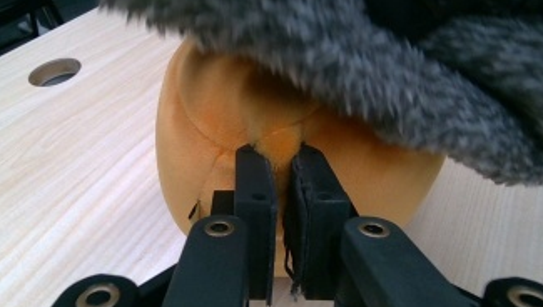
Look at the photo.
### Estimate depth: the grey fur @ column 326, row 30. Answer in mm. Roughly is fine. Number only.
80

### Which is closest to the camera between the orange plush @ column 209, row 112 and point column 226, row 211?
point column 226, row 211

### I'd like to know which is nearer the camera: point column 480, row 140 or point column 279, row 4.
point column 279, row 4

